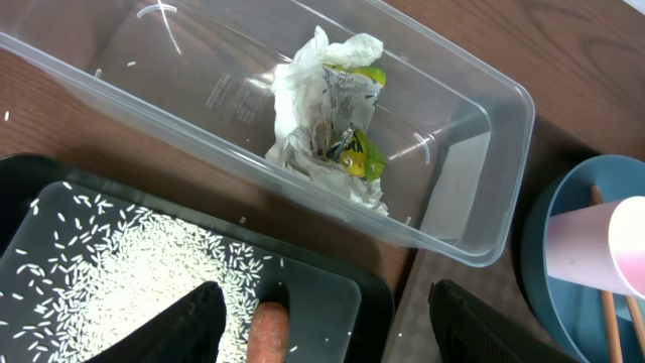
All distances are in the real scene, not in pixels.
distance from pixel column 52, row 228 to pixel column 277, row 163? 0.160 metres
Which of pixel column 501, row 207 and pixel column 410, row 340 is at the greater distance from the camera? pixel column 410, row 340
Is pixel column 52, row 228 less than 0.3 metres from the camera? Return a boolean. true
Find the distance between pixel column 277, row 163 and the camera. 0.247 metres
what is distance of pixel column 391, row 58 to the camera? 0.246 metres
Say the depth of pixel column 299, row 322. 0.251 metres
